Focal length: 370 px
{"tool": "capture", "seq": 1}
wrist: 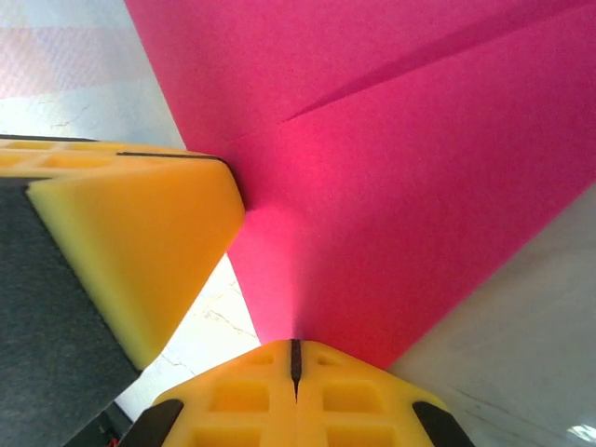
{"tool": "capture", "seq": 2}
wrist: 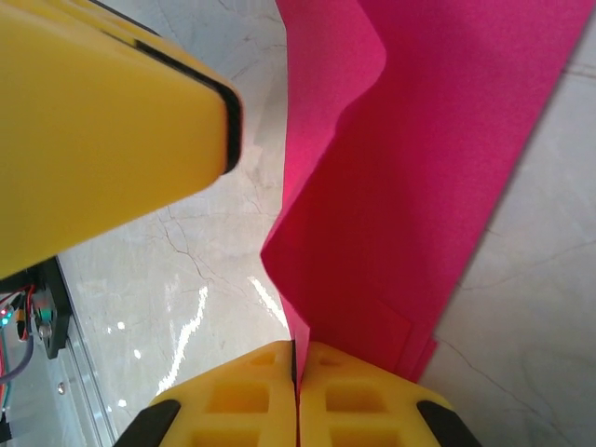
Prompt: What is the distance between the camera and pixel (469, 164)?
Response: Approximately 6.4 centimeters

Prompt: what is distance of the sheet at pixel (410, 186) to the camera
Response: Approximately 7.0 centimeters

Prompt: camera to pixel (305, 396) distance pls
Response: Approximately 6.5 centimeters

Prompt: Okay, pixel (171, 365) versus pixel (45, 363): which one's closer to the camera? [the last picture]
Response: Pixel (171, 365)

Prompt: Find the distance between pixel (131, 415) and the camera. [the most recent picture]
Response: Approximately 20.1 centimeters

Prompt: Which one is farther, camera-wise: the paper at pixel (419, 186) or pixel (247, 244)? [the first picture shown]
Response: Pixel (247, 244)

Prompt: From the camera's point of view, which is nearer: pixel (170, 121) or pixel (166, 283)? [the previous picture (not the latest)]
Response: Pixel (166, 283)

